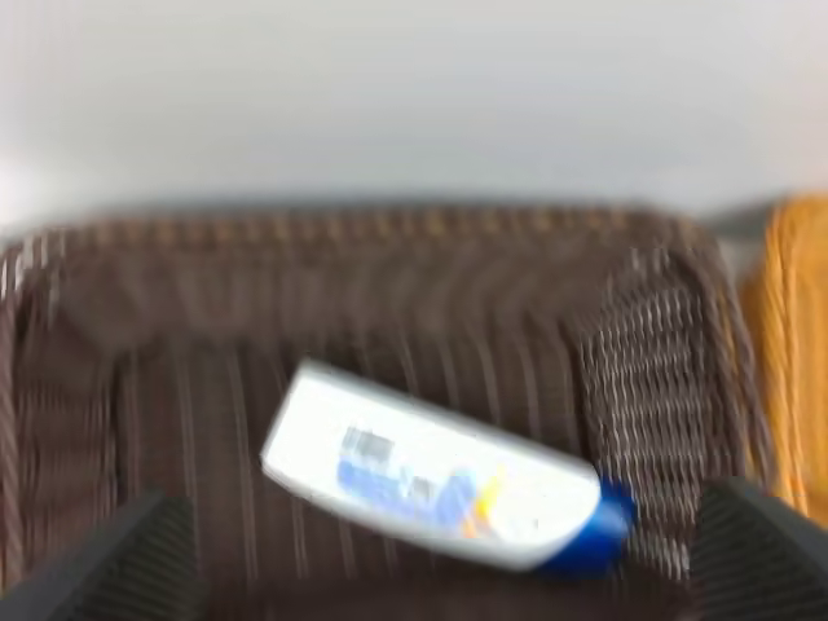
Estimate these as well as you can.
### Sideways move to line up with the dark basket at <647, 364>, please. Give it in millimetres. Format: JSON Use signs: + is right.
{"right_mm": 114}

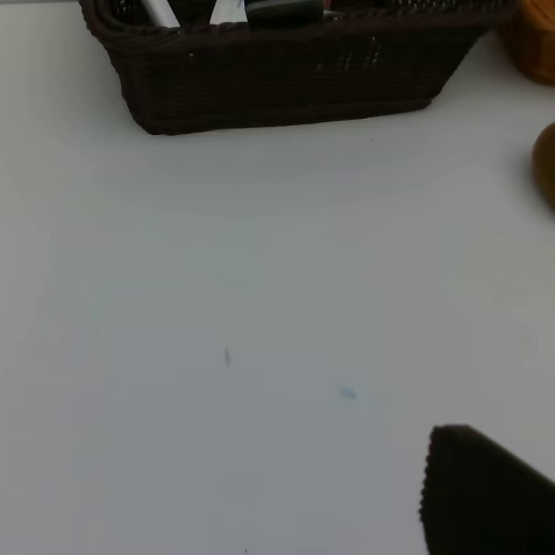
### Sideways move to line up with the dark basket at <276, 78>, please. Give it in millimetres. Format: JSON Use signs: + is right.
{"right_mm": 50}

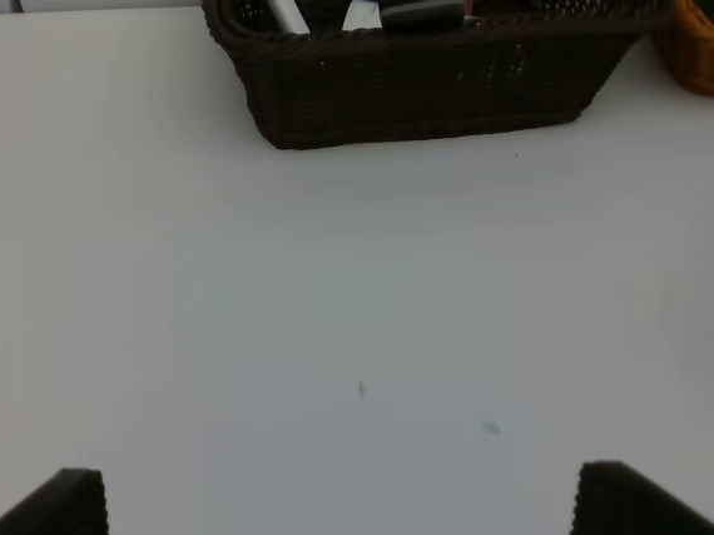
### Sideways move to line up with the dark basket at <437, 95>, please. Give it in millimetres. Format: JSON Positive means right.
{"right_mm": 71}

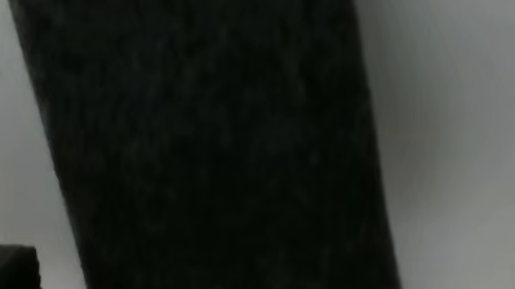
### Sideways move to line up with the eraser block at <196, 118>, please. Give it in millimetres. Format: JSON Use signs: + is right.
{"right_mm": -14}

